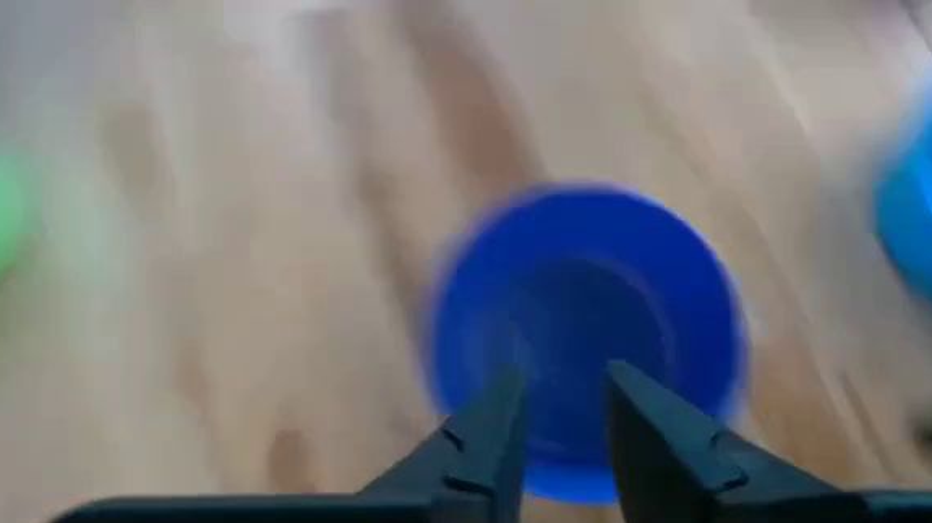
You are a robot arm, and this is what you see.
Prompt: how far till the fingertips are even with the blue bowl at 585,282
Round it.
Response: approximately 12 cm

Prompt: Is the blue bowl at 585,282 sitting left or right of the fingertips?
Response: right

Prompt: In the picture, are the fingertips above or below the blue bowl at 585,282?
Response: below

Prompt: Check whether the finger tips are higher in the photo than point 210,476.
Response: yes

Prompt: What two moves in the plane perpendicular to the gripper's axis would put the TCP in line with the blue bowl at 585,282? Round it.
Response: 2 cm right, 2 cm down

